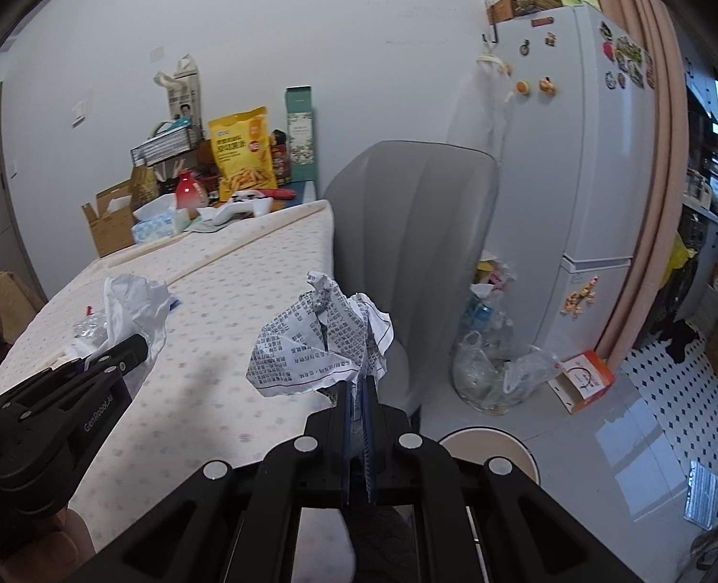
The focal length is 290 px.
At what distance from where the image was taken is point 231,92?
827mm

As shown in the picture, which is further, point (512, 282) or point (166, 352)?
point (512, 282)

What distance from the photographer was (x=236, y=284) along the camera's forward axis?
397 millimetres

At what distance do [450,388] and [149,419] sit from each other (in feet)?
3.522

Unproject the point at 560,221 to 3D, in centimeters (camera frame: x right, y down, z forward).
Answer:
(64.5, -23.6, 76.1)

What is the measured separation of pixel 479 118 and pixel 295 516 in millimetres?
1269

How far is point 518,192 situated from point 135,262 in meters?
1.213

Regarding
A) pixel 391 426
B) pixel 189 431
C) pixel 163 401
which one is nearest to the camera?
pixel 391 426

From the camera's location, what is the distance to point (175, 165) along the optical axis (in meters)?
0.813

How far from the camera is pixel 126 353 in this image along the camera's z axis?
0.130m

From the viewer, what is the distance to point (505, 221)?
1.067 meters

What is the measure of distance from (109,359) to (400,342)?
642 millimetres

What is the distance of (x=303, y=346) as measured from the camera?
0.404 feet

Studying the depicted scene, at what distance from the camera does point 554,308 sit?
847 mm

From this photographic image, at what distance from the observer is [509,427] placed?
89.7 cm

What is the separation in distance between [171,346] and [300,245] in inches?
10.97

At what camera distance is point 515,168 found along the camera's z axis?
914 millimetres

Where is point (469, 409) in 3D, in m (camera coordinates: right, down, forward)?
(0.421, 0.437, 0.987)

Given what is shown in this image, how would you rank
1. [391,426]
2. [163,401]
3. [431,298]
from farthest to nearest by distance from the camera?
1. [431,298]
2. [163,401]
3. [391,426]

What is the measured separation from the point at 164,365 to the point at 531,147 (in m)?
1.135

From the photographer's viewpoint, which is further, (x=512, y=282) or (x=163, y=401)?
(x=512, y=282)

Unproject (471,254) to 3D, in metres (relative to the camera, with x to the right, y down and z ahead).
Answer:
(0.174, -0.060, 0.431)

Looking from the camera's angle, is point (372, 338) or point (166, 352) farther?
point (166, 352)
